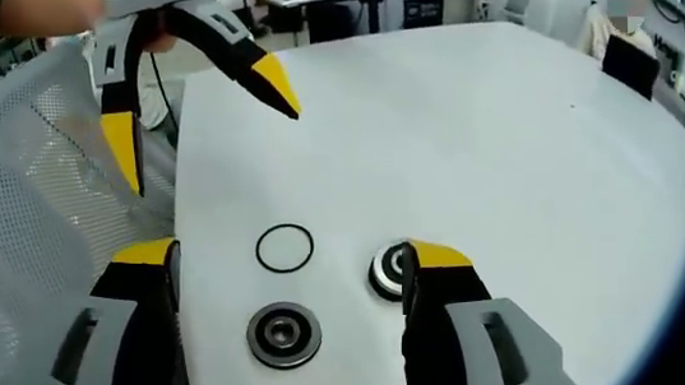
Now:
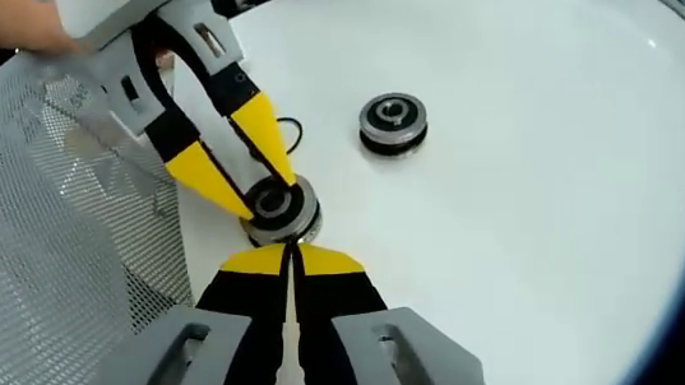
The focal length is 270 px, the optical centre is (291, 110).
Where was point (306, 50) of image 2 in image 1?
[326, 138]
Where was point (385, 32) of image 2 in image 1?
[410, 138]
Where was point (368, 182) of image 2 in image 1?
[365, 319]
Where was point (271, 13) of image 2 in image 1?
[292, 67]
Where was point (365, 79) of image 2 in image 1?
[382, 200]
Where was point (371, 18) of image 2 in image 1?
[398, 113]
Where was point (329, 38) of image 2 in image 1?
[352, 129]
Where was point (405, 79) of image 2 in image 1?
[421, 210]
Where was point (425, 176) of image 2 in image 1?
hidden
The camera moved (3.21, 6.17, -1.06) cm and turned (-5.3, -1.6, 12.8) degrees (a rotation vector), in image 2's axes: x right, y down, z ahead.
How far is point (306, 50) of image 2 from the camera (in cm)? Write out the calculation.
Same point in image 1: (326, 138)
Lens distortion: small
With the camera's turn undone = (326, 138) rotated by (5.3, 1.6, -12.8) degrees = (336, 104)
Disparity in y = 104 - 50 = 54 px
Pixels from centre = 104 - 110 = -6 px
Depth = (focal length * move down - pixels from centre * move ahead) / disparity = (270 * 6.17 - (-6) * (-1.06)) / 54 = (1665.9 - 6.36) / 54 = 1659.54 / 54 = 30.7 cm
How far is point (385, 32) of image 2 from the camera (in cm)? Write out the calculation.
Same point in image 1: (410, 138)
Lens distortion: too large to triangulate
Depth ≈ 27.8 cm
